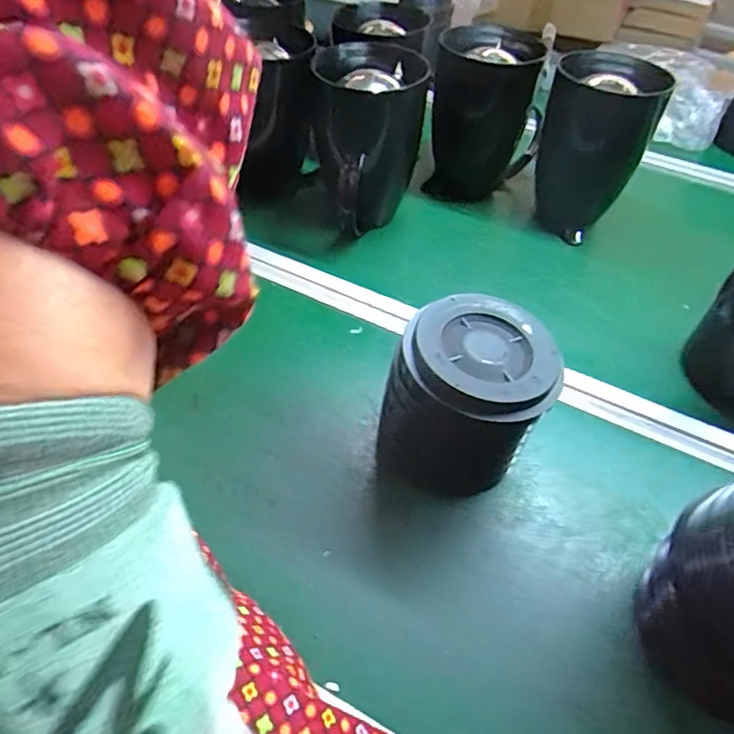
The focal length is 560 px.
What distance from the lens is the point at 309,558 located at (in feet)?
1.412

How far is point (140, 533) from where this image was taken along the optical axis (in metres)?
0.126

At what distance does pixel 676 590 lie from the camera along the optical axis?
390 millimetres

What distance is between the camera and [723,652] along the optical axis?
13.44 inches

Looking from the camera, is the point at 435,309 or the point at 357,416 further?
the point at 357,416

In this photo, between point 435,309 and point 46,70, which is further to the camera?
point 435,309

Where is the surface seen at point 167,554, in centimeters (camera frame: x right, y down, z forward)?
(-4.6, 4.3, 13.0)

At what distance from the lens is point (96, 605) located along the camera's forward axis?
0.111 m

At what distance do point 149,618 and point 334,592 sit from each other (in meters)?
0.320

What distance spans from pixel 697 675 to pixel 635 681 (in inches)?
1.84

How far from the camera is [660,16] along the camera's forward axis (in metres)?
1.840

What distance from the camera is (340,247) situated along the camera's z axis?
0.688 metres

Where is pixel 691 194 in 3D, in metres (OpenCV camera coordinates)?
(0.503, -0.268, 0.876)

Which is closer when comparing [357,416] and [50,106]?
[50,106]

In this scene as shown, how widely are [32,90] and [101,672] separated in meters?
0.118

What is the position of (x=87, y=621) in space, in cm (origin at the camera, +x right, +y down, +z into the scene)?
(-5.4, 4.9, 10.8)

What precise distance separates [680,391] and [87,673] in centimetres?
63.9

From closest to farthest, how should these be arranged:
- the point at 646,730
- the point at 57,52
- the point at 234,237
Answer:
the point at 57,52 < the point at 234,237 < the point at 646,730

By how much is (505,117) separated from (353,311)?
0.397m

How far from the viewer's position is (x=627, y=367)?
63.6cm

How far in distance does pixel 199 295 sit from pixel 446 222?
0.638m

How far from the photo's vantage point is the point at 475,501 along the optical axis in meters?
0.472

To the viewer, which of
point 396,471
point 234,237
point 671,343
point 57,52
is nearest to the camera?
point 57,52
